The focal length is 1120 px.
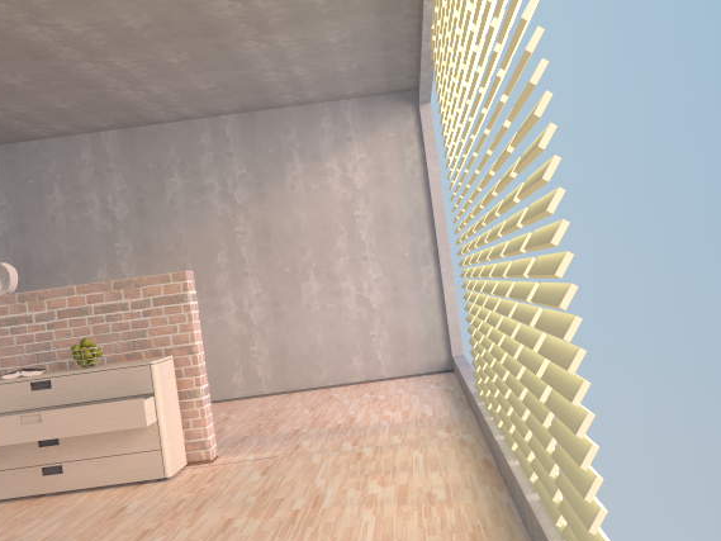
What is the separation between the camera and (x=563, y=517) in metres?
2.85

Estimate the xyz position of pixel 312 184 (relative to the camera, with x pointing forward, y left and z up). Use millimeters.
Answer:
(9807, 416, 748)

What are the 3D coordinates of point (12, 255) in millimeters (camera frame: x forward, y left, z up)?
(9923, 3026, 131)

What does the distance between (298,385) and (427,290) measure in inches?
55.0

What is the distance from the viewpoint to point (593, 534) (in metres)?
2.21

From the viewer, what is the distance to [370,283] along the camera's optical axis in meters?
9.78

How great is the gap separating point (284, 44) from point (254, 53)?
265mm

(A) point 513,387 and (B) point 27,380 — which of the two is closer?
(A) point 513,387

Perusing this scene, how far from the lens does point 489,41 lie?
9.94 feet

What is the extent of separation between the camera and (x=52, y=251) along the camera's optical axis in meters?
9.91

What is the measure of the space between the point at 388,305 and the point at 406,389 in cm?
122

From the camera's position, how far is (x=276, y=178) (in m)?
9.82

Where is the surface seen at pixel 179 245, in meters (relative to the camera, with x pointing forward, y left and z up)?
(9.86, 1.57, 0.22)

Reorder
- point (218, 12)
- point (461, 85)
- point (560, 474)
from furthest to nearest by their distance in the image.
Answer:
1. point (218, 12)
2. point (461, 85)
3. point (560, 474)

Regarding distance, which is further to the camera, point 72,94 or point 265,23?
point 72,94

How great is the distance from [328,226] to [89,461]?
443cm

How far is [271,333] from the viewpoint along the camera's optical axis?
386 inches

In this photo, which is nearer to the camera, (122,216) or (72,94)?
(72,94)

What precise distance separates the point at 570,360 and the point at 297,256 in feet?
25.1

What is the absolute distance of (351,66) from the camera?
836cm

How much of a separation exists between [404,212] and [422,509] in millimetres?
5795

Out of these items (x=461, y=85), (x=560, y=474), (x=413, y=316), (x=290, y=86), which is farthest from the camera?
(x=413, y=316)

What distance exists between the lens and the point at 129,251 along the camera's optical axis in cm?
988
